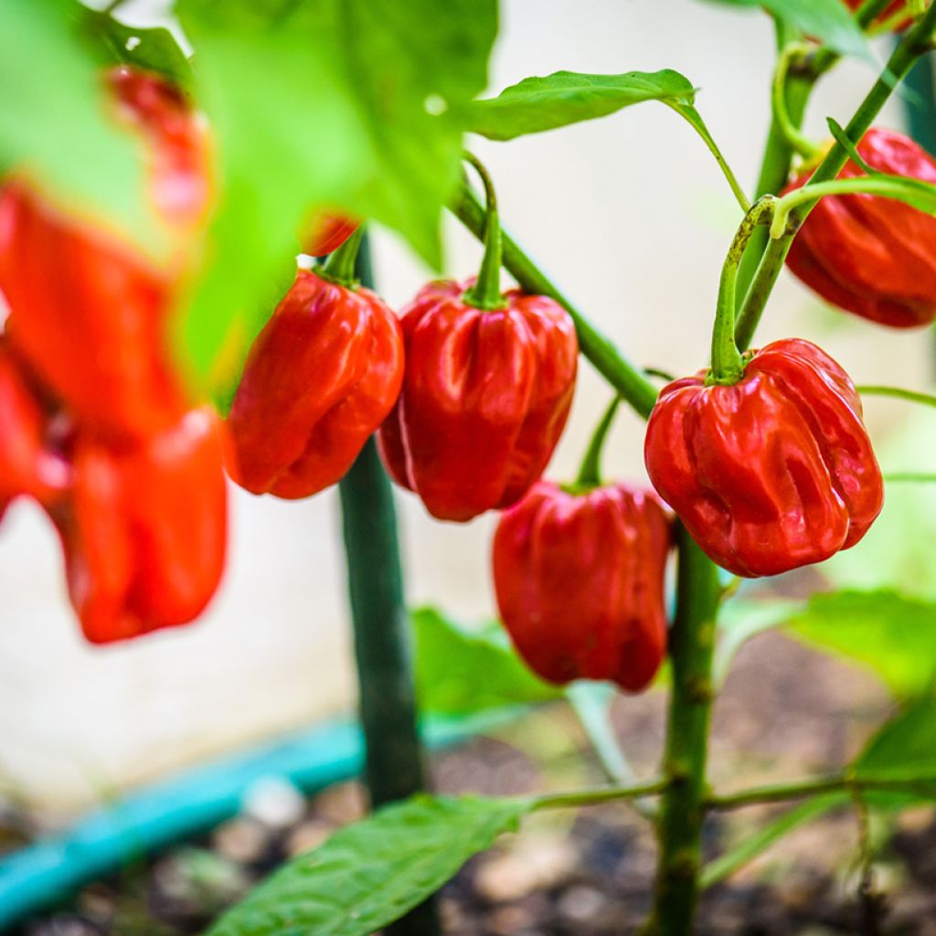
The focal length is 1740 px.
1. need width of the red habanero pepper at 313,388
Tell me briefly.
Maybe 2.9 centimetres.
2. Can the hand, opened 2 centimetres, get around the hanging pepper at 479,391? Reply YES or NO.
NO.
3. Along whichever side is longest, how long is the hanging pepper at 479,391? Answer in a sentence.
I'd guess 7.0 centimetres.
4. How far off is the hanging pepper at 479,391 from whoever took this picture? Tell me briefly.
About 35.8 centimetres from the camera.
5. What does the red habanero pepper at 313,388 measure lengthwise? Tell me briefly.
Roughly 5.1 centimetres at its longest.
